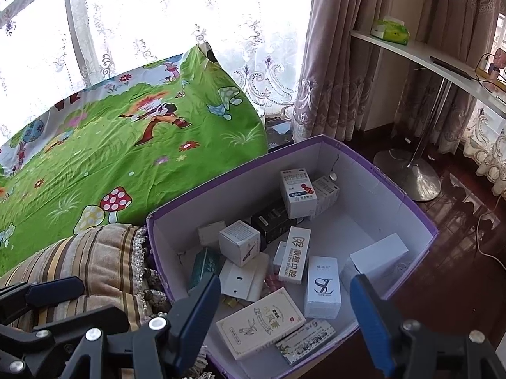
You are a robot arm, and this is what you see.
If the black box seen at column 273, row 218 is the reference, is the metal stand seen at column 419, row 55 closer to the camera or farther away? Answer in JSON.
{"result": "farther"}
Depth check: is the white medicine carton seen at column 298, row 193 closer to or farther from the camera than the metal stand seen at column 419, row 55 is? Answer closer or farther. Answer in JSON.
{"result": "closer"}
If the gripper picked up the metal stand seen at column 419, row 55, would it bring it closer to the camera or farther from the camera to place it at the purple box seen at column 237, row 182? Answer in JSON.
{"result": "closer"}
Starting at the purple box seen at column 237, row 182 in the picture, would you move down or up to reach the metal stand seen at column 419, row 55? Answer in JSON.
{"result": "up"}
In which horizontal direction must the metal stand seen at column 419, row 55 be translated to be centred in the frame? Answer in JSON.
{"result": "left"}
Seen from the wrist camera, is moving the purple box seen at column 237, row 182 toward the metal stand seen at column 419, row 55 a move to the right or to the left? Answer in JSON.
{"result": "right"}
